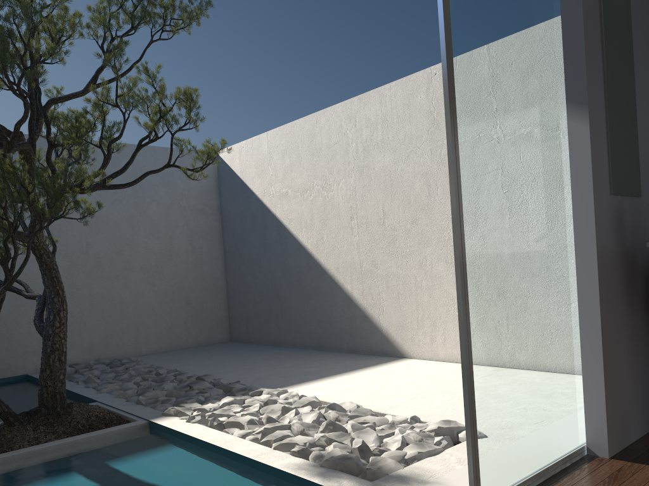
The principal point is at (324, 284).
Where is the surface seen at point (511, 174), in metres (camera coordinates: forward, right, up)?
(2.30, 0.77, 0.45)

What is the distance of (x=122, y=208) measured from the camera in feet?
23.5

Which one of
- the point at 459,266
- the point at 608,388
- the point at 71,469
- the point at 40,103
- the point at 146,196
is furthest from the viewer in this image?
the point at 146,196

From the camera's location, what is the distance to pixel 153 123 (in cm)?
342

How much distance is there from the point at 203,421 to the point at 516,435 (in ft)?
7.08

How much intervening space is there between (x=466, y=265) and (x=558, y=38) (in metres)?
1.31

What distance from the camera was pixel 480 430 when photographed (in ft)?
6.90

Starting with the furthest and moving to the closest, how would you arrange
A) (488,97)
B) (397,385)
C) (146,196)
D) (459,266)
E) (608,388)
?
(146,196) → (397,385) → (608,388) → (488,97) → (459,266)

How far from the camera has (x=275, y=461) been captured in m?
2.86

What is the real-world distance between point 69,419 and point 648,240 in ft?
12.1

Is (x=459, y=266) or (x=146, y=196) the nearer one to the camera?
(x=459, y=266)

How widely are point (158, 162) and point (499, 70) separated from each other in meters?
6.06

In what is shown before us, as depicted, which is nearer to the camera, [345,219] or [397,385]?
[397,385]

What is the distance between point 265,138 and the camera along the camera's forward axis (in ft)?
23.5

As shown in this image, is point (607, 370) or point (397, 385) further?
point (397, 385)

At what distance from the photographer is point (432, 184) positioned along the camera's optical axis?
5.26 m

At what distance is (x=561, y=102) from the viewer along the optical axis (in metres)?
2.60

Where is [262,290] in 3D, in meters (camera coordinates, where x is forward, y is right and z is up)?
(7.47, -0.82, -0.10)

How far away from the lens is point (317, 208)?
6.51 meters

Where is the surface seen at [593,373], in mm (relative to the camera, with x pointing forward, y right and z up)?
(2584, 1240, -413)

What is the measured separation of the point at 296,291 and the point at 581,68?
15.6ft

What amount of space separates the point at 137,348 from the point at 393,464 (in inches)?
211

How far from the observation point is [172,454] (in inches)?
128
